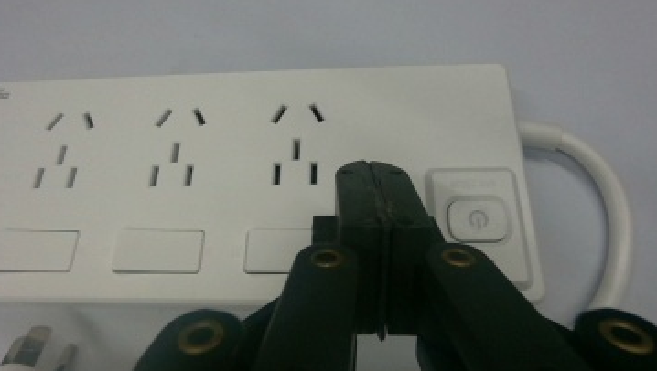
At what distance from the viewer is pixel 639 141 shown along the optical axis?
0.507 feet

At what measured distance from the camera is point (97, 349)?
14.6cm

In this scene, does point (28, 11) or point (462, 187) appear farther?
point (28, 11)

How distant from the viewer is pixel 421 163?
5.28 inches

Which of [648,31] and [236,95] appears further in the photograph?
[648,31]

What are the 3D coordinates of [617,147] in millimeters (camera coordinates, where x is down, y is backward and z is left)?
(-15, -155, -114)

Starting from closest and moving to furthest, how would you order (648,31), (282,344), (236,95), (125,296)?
(282,344) → (125,296) → (236,95) → (648,31)

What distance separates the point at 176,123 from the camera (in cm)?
14.8

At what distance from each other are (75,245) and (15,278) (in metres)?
0.021

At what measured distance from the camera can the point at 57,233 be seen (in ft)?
0.449

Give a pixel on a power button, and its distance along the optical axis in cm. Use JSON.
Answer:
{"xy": [476, 218], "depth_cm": 12.5}

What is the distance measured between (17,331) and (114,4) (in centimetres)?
15.9

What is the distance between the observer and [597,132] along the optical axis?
0.158 meters

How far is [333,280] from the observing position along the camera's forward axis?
0.065 metres

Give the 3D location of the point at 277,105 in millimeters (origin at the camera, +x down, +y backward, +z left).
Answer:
(-30, -147, 19)

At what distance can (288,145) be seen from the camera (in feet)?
0.462

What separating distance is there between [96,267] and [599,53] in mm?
216

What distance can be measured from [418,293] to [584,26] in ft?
0.557
